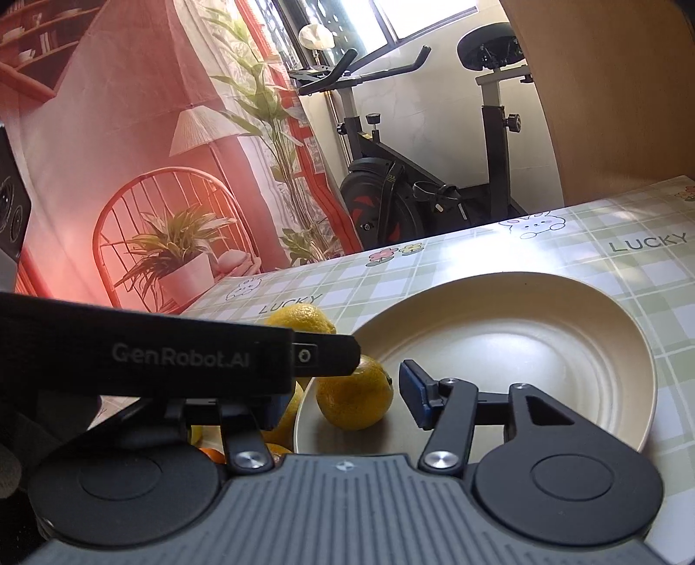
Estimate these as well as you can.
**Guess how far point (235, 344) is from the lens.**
7.0 centimetres.

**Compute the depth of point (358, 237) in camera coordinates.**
138.7 centimetres.

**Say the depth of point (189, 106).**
71.7 centimetres.

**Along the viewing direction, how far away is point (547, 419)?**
6.7 centimetres.

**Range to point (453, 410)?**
7.6 centimetres.

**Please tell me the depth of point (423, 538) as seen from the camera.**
3.6 centimetres.

